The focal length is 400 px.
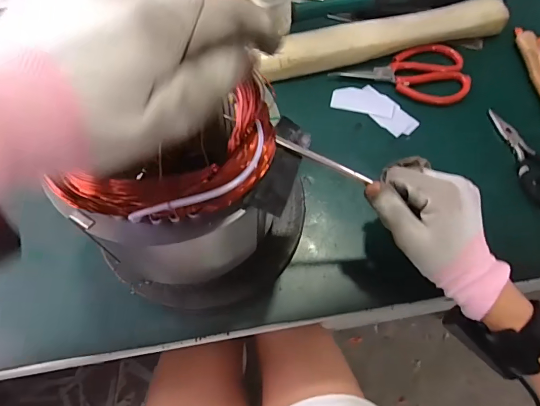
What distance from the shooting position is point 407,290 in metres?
0.368

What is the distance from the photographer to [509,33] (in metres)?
0.475

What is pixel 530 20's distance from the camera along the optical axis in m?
0.489

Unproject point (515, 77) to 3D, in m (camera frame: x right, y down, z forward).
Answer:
(0.289, -0.147, 0.451)

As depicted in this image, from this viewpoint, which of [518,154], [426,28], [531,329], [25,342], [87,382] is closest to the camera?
[531,329]

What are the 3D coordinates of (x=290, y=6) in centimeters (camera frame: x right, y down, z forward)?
(2.3, -21.8, 43.9)

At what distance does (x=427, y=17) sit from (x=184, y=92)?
0.398 m

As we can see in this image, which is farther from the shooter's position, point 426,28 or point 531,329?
point 426,28

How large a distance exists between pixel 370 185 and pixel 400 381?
2.798 ft

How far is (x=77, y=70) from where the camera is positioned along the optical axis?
5.52 inches

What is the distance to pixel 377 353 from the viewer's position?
3.304 feet

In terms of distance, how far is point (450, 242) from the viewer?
29.4 centimetres

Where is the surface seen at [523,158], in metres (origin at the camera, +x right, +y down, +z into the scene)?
(0.268, -0.047, 0.405)

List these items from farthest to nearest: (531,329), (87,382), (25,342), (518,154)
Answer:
(87,382), (518,154), (25,342), (531,329)

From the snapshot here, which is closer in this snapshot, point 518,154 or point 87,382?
point 518,154

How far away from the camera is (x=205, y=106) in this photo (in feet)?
0.559

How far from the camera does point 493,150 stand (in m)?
0.419

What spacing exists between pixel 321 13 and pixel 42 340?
444 millimetres

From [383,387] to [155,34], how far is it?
102.9 cm

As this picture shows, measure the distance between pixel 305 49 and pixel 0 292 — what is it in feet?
1.288

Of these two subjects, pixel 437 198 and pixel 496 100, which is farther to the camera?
pixel 496 100

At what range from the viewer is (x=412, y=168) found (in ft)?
1.051

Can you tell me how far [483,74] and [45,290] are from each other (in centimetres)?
52.3
